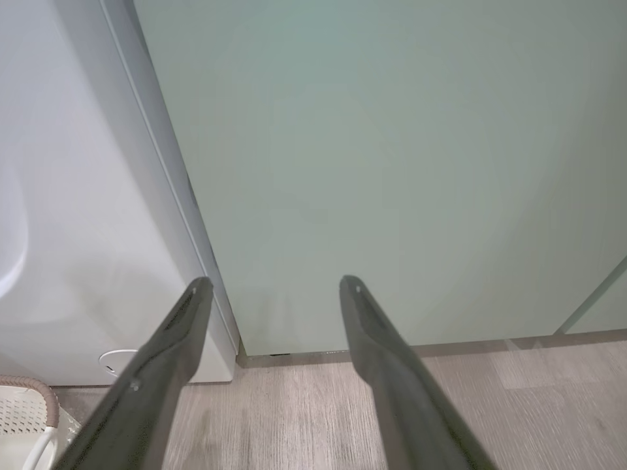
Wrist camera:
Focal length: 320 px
Q1. I'm trying to tell which is farther from the camera, point [425, 301] or point [151, 276].
(A) point [425, 301] (B) point [151, 276]
A1. A

Q2. I'm trying to tell which is farther from the camera, point [290, 287] or point [79, 401].
(A) point [290, 287] (B) point [79, 401]
A2. B

Q3. I'm trying to tell which is farther from the camera, point [534, 434] or point [249, 220].
(A) point [534, 434] (B) point [249, 220]
A3. A

Q4. Distance, point [249, 220] to point [435, 150]?
(A) 7.7cm (B) 15.2cm
A4. B

Q5. What's the depth of point [435, 150] in this frame?
(A) 50.8cm (B) 24.9cm
A5. B

Q6. Estimate how far point [151, 276] lies from point [290, 287] in the physical scene.
(A) 14.1cm (B) 21.6cm
A6. A

